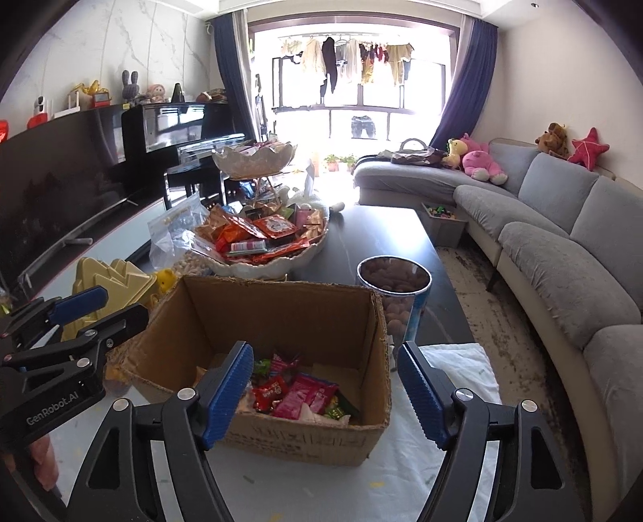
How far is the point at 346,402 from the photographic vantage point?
0.895ft

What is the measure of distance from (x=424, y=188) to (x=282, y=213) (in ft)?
4.549

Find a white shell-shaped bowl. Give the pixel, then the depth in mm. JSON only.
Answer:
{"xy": [249, 269], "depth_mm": 378}

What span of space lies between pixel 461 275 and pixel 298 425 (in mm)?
1361

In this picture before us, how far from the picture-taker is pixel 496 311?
3.223 ft

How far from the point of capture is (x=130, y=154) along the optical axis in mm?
1177

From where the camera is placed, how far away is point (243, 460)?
0.219 metres

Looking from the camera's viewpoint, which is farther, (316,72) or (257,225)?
(316,72)

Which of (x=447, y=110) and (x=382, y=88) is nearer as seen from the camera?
(x=447, y=110)

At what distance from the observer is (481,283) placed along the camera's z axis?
3.845 ft

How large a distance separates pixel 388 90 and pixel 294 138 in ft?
5.642

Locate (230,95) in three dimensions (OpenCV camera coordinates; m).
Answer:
(-0.983, -1.890, 1.941)

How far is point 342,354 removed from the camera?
12.18 inches

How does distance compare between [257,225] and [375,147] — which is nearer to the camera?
[257,225]

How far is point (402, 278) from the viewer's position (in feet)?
1.090

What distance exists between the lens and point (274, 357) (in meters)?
0.301

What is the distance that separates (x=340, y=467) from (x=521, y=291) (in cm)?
100.7

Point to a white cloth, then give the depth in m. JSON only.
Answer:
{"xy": [462, 374], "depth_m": 0.303}

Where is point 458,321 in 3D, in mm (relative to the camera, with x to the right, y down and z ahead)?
(253, 84, 417)

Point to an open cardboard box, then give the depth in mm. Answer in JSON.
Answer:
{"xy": [257, 309], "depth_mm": 278}
